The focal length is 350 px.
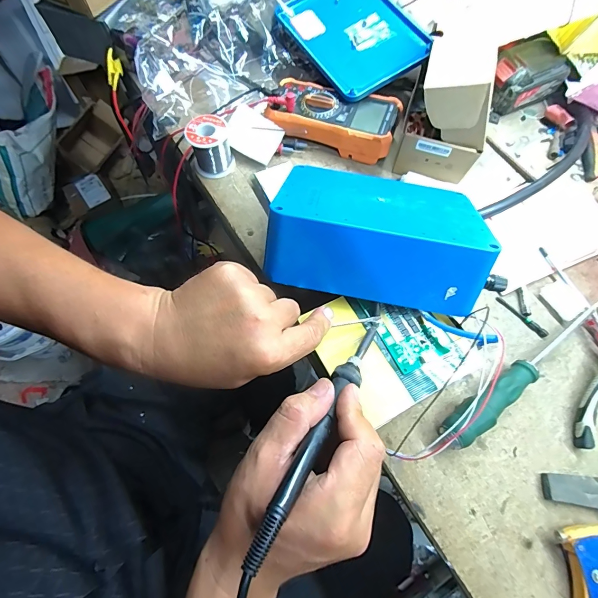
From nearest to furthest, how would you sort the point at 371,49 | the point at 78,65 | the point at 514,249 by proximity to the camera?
the point at 514,249
the point at 371,49
the point at 78,65

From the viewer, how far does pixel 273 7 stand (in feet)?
1.665

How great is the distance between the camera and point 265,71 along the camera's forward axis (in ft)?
1.708

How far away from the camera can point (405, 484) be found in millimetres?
328

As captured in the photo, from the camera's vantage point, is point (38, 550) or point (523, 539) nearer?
point (38, 550)

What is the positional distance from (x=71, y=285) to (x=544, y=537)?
0.448m

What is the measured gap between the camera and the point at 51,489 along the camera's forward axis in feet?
0.898

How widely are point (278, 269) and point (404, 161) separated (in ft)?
0.818

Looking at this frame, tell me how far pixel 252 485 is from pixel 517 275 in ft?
1.234

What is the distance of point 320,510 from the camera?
0.190 m

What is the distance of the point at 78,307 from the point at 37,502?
0.500ft

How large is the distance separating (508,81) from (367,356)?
18.22 inches

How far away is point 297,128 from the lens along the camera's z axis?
1.527ft

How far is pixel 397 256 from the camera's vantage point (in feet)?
0.981

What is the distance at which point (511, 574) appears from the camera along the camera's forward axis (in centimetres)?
30.3

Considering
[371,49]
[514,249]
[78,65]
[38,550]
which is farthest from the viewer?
[78,65]

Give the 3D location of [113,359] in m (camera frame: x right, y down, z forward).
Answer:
(-0.134, 0.044, 0.252)

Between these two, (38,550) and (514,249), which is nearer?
(38,550)

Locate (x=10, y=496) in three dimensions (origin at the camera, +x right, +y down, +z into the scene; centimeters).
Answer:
(-20.6, 14.1, 24.9)

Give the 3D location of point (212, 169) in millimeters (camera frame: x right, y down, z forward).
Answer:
(-115, -172, 465)

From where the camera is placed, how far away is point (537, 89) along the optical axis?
0.507 metres

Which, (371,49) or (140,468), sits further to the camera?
(371,49)

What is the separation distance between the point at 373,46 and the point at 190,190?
76.6cm
